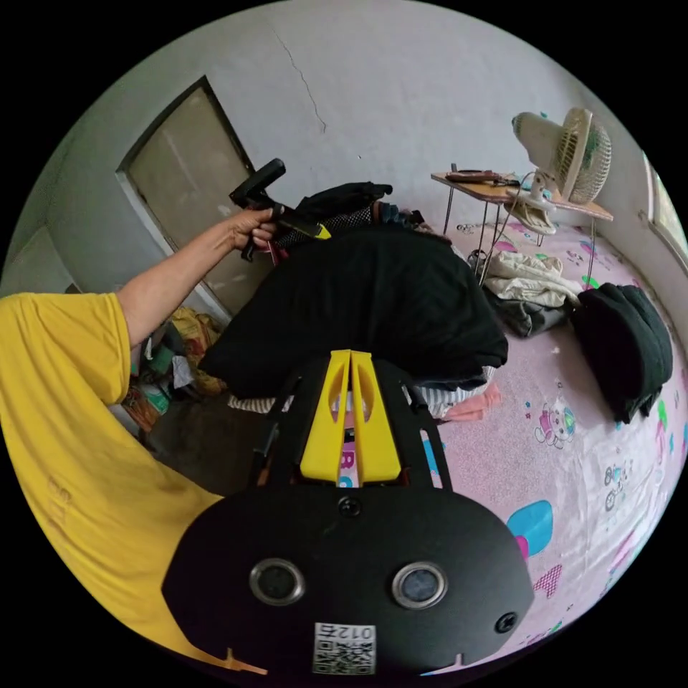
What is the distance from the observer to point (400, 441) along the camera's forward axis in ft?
0.22

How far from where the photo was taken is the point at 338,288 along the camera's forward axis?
25.8 cm

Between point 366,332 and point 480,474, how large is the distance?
1.541ft

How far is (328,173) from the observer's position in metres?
0.81

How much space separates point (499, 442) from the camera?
39.3 cm

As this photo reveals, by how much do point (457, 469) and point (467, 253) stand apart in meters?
0.95

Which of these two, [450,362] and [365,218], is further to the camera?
[365,218]

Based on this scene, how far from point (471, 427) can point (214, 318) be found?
5.858 feet

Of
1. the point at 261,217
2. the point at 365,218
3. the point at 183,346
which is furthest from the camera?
the point at 183,346

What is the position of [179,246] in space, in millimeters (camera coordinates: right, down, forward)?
(-1175, -728, 1006)

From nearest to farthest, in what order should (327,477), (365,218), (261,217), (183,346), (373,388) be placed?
(327,477), (373,388), (261,217), (365,218), (183,346)

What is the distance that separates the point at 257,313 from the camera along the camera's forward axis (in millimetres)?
277

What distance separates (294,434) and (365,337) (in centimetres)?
16.4

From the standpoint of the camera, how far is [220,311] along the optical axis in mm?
1413

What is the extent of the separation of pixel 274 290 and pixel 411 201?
1.11 meters

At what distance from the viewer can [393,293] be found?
0.24m

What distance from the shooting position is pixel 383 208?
57.6cm

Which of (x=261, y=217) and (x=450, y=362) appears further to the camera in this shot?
(x=261, y=217)

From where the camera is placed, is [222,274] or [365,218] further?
[222,274]

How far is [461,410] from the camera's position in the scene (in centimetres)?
29.2

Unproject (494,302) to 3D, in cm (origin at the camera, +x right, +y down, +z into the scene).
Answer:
(52.7, -16.8, 58.3)

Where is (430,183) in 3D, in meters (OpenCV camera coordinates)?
(0.479, -0.945, 0.836)

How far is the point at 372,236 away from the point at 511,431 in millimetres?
574
